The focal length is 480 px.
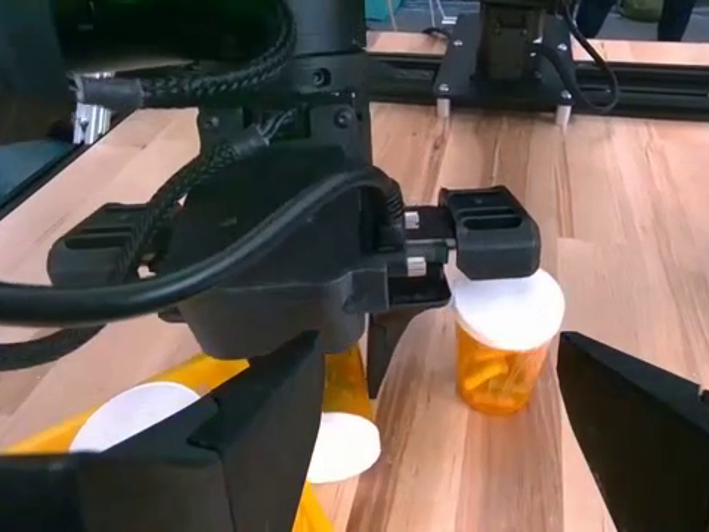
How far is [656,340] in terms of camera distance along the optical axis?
24.1 centimetres

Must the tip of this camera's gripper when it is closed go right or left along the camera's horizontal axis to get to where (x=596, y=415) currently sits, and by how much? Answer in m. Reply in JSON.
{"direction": "right", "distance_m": 0.023}

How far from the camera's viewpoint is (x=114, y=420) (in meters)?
0.169

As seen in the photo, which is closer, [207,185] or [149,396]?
[207,185]

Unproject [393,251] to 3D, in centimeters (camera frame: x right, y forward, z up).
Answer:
(1.1, 13.0, 0.4)

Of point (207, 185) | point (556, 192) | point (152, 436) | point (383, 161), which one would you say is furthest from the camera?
point (383, 161)

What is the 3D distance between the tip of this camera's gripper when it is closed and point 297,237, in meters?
0.046

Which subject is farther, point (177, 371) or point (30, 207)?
point (30, 207)

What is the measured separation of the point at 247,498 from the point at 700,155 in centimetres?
42.3

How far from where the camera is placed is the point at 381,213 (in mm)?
132

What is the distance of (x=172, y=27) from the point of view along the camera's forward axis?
0.375ft

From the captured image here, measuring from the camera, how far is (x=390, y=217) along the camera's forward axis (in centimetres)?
13.2

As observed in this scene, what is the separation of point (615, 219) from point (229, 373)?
0.265 metres

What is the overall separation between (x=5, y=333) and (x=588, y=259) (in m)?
0.352

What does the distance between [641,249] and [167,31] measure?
0.289 meters

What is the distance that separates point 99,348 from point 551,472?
0.808 feet

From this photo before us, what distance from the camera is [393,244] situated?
5.12 inches

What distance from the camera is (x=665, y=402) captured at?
66 millimetres

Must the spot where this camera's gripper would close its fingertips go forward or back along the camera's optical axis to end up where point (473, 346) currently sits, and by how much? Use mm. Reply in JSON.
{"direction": "forward", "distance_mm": 86}

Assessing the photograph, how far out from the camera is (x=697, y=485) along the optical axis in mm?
59

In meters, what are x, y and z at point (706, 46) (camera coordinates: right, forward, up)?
(0.393, 0.495, 0.245)

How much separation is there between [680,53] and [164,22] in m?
0.563

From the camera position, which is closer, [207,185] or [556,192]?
[207,185]

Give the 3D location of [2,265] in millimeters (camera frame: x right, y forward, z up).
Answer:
(-235, 346, 0)

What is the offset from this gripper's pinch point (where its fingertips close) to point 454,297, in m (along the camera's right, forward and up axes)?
(0.019, 0.088, 0.006)

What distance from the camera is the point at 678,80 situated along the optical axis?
0.415 meters

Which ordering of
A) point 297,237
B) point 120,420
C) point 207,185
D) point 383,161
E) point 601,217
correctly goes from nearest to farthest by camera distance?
1. point 297,237
2. point 207,185
3. point 120,420
4. point 601,217
5. point 383,161
